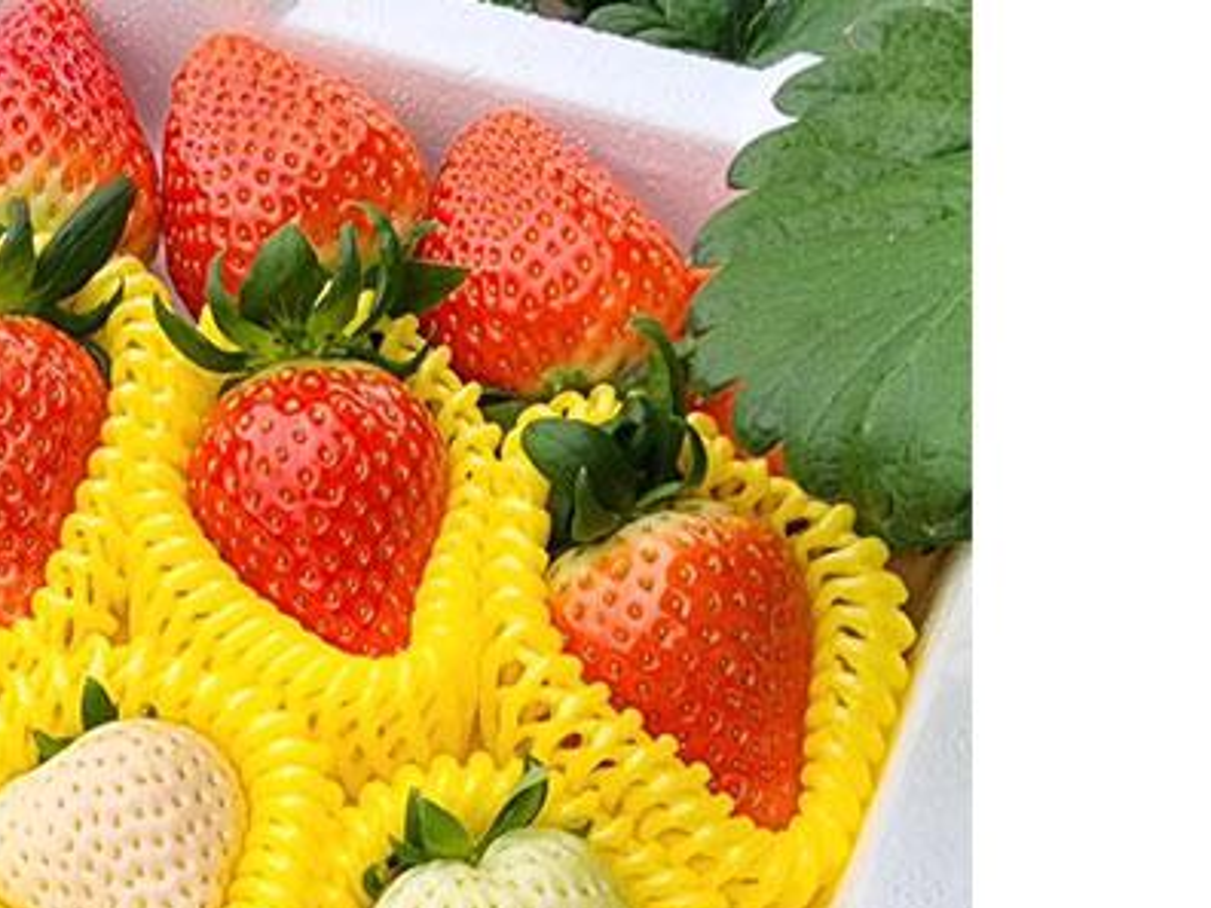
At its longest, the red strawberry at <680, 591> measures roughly 5.5 cm.
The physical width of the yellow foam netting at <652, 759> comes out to 6.1 cm.
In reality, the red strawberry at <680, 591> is 3.0 cm wide.
